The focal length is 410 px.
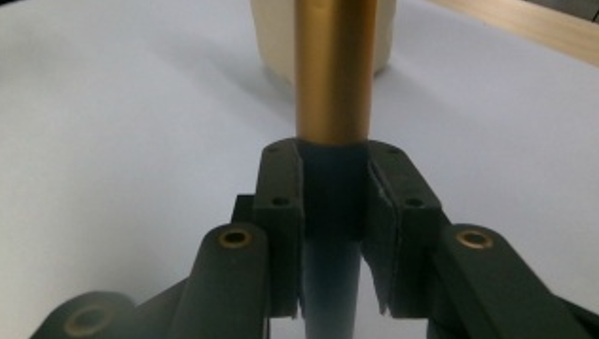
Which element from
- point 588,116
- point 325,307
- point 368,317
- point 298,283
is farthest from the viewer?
point 588,116

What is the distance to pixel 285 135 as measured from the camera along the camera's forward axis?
27.0cm

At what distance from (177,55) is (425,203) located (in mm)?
318

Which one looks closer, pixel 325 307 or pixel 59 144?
pixel 325 307

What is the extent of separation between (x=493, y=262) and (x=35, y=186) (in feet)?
0.90

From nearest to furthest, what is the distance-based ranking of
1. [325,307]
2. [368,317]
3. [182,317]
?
[182,317]
[325,307]
[368,317]

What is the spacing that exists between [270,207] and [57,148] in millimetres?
262

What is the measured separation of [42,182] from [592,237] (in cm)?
31.0

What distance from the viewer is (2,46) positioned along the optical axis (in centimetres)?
38.2

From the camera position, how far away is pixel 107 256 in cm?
21.7

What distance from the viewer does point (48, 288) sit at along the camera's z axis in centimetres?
20.7

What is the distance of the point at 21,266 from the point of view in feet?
0.71

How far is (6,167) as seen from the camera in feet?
0.88

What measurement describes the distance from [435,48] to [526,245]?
0.589 ft

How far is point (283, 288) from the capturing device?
0.07 meters

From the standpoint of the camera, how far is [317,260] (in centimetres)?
9.2

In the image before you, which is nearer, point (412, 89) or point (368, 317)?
point (368, 317)

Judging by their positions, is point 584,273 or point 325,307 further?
point 584,273

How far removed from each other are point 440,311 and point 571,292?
153 millimetres

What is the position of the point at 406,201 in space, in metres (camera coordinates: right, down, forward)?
(0.019, 0.006, 0.075)

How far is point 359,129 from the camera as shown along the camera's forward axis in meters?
0.08

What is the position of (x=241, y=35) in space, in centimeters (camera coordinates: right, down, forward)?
(-5.2, -12.1, 36.2)

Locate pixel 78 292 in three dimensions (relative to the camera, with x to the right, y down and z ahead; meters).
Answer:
(-0.109, 0.061, 0.204)
